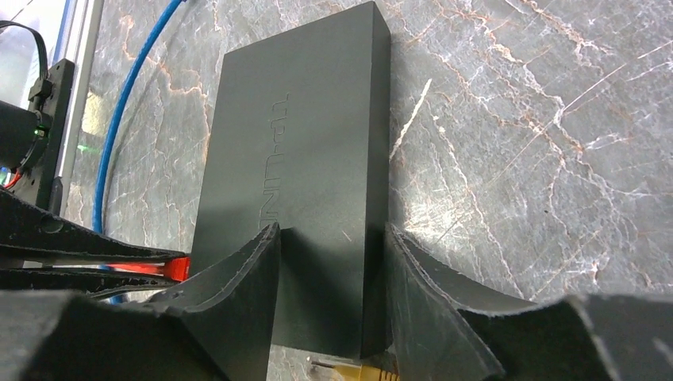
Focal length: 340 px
Q1. From the camera, how far is the surface at <511, 243>?
1. 406mm 2. 74mm 3. 230mm 4. 131mm
A1. 4

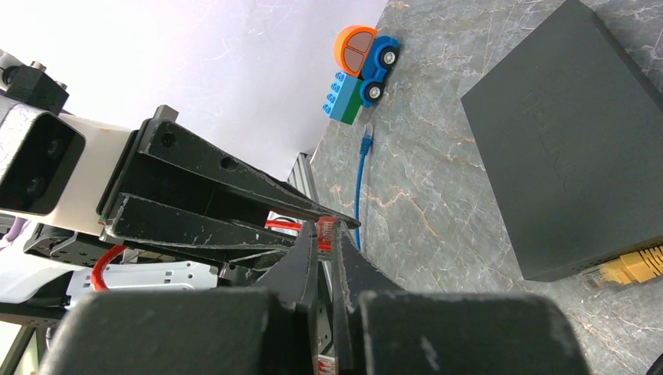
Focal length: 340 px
Q2. From the camera, how far is the surface at <399, 138>?
1. 407mm 2. 220mm
A2. 1

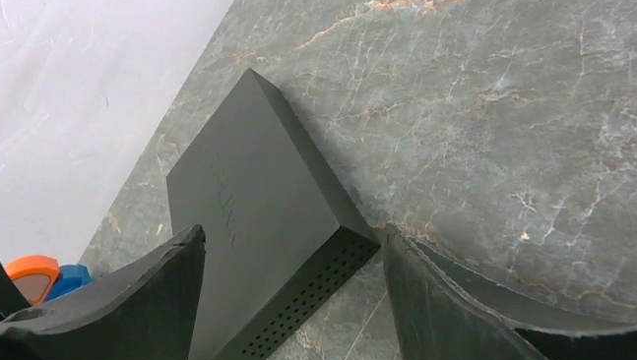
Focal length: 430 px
Q3. From the camera, how far is the surface at <387, 24>?
1. 54mm 2. 111mm 3. 231mm
A3. 3

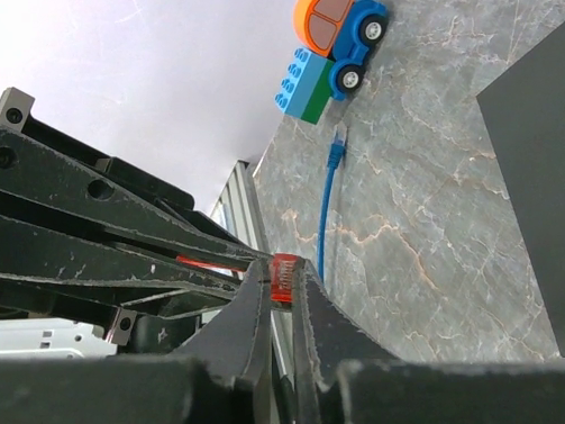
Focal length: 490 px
Q4. From the camera, how far is the surface at <317, 287>?
1. 471mm 2. 234mm 3. 116mm 4. 948mm
A4. 3

